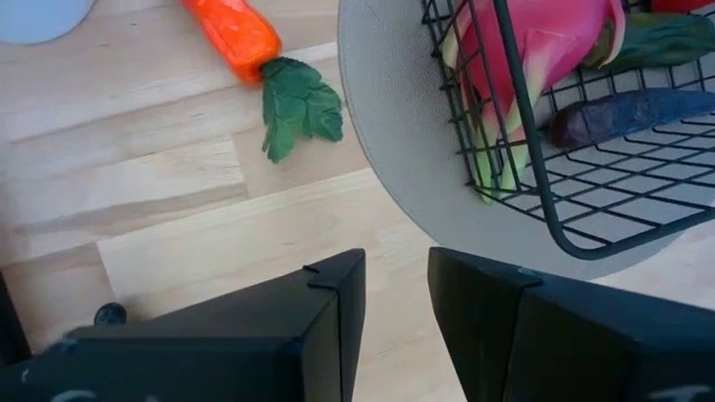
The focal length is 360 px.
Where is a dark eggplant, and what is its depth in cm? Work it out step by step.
Pixel: (637, 112)
Opposite edges: (624, 93), (633, 132)
Apparent size = sqrt((633 - 624)**2 + (132 - 93)**2) = 40 px
Actual size ~ 3.0 cm
Distance from the camera = focal length * actual size / apparent size = 360 * 3.0 / 40 = 27.0 cm
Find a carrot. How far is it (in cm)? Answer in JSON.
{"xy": [229, 28], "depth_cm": 21.4}
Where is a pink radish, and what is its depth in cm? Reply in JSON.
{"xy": [536, 67], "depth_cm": 20.0}
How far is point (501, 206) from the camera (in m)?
0.291
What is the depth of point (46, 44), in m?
0.228
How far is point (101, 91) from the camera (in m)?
0.235
